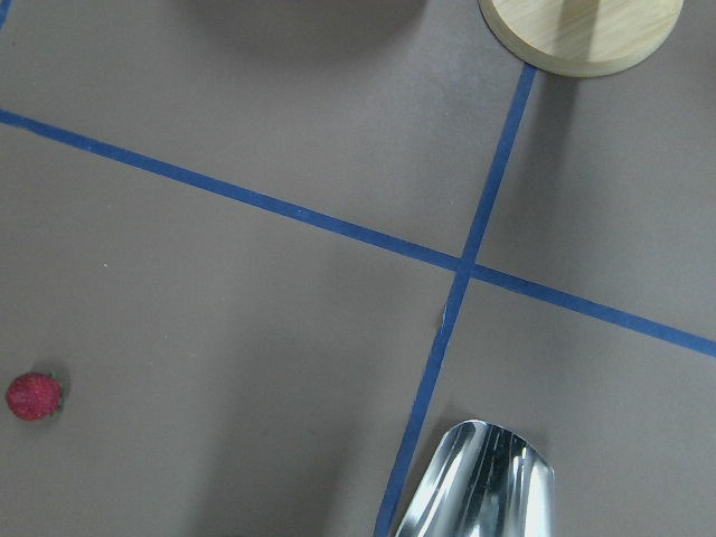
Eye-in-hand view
Q1. How far back from the lens is the point at (364, 502) in mm?
A1. ~337 millimetres

Q2. Is the point at (461, 457) at a shallower depth than the point at (228, 151)? Write 1 for yes and 0 for no.
A2. 1

Q3. depth of the point at (376, 298)
Use mm.
A3. ~357 millimetres

Q4. farther from camera: the point at (472, 455) or the point at (195, 177)?
A4. The point at (195, 177)

Q5. Is the gap between the camera and the point at (448, 255) smaller than 190 millimetres? Write 1 for yes and 0 for no.
A5. 0

Q6. Estimate the real-world distance between the point at (461, 457) and the point at (376, 298). Use mm.
A6. ~115 millimetres

